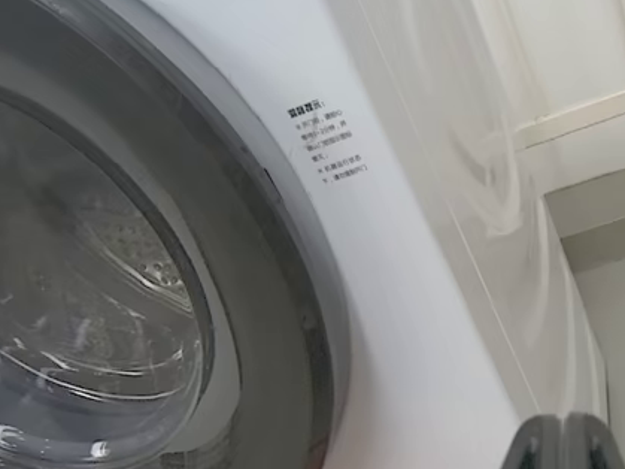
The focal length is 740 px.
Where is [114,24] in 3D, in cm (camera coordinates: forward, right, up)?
(42.6, -9.1, 9.8)

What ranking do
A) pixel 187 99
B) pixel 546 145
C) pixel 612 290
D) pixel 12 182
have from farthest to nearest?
1. pixel 546 145
2. pixel 612 290
3. pixel 12 182
4. pixel 187 99

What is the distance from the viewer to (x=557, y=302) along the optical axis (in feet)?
2.460

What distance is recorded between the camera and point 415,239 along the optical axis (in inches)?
17.72

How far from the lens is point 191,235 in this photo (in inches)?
18.33

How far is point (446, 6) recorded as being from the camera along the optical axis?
0.677m

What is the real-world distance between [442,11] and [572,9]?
0.784 m

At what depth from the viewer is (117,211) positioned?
54.1 centimetres

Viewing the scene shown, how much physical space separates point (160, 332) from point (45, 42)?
226 mm

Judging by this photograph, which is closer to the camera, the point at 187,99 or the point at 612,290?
the point at 187,99

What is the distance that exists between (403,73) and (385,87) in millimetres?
49

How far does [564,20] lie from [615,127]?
210 millimetres

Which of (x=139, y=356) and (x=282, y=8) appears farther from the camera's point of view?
(x=139, y=356)

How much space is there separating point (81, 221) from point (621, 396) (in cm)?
63.1

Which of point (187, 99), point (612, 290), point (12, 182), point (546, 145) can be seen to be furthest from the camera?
point (546, 145)

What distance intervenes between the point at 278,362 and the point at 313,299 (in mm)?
55

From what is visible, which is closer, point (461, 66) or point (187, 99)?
point (187, 99)

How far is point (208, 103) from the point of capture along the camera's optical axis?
0.429 meters

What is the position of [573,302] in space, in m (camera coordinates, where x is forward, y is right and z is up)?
(0.844, 0.300, -0.074)

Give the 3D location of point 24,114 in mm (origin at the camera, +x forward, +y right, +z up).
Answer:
(485, -152, 61)

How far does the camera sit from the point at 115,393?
0.634 meters

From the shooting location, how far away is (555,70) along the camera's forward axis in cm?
137.6

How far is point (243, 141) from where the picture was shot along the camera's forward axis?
433 mm
